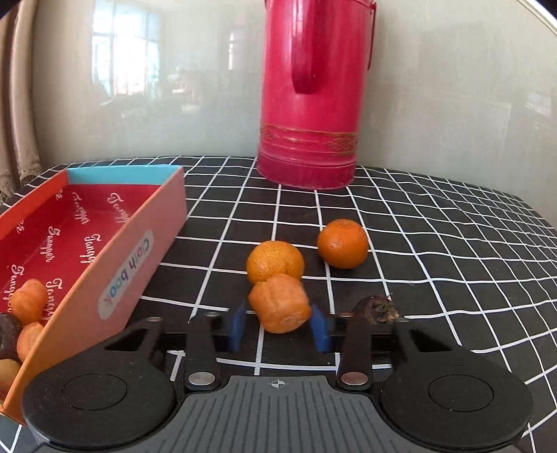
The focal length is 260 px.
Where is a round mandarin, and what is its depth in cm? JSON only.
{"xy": [275, 261], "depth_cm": 15.8}
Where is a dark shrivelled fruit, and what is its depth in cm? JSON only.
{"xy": [378, 307], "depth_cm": 13.5}
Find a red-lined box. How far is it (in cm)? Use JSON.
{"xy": [139, 244], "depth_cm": 15.9}
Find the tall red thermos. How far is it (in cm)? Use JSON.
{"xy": [313, 94], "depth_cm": 26.7}
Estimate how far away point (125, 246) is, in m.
0.14
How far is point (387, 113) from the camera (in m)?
0.40
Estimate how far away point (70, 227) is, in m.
0.22
